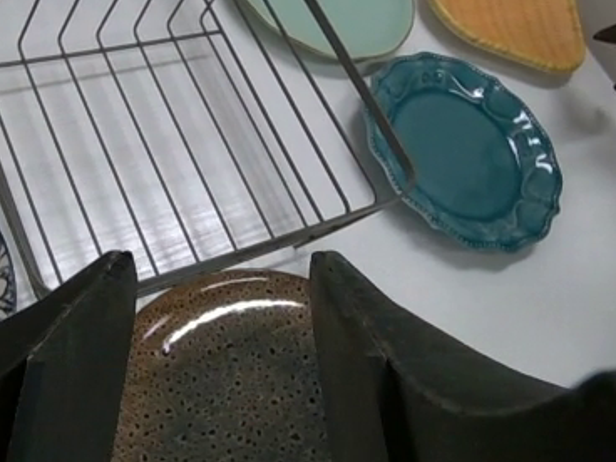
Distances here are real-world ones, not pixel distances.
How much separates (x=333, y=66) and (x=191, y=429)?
0.349 m

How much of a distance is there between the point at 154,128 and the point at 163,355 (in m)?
0.179

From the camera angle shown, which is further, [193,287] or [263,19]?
[263,19]

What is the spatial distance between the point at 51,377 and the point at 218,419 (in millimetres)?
339

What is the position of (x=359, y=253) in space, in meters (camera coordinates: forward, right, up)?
(0.519, 0.038, -0.017)

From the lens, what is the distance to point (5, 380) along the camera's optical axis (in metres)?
0.074

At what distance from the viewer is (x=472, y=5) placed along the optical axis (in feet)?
2.341

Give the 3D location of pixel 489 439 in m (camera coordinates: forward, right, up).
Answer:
(0.048, 0.013, -0.015)

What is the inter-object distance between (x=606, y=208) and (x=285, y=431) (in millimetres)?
414

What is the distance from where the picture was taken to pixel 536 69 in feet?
2.359

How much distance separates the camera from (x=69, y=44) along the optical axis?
49.0 cm

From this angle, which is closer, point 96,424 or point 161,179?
point 96,424

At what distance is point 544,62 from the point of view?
0.700 m

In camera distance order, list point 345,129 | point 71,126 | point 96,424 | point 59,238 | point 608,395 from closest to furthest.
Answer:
point 608,395 → point 96,424 → point 59,238 → point 71,126 → point 345,129

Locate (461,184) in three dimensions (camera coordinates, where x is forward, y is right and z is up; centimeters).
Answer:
(59.0, 13.3, 4.1)

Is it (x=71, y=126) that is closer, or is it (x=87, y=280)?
(x=87, y=280)

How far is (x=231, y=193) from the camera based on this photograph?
0.493 m

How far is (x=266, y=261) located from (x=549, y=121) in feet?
1.215

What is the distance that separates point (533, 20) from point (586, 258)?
0.281m

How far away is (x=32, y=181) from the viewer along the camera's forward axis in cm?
43.1

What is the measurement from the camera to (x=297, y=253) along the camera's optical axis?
19.60 inches

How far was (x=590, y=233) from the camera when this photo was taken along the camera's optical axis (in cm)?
63.6

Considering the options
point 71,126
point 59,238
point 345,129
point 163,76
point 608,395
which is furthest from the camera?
point 345,129
